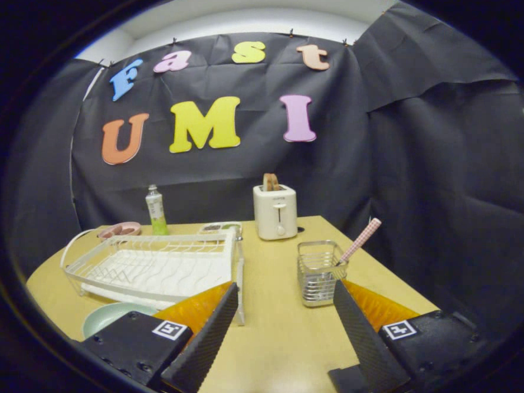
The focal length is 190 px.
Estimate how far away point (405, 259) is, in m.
0.71
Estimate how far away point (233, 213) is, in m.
0.89
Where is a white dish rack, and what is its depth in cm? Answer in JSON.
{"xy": [148, 270], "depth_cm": 33.4}
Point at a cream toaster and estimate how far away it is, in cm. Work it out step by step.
Pixel: (276, 200)
Edge pixels: (254, 212), (296, 211)
Apparent size = √((296 − 254)² + (212 − 211)²) = 42 px
Physical size ≈ 12.7 cm
Distance = focal length × physical size / apparent size = 190 × 12.7 / 42 = 57.5 cm
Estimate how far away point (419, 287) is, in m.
0.59
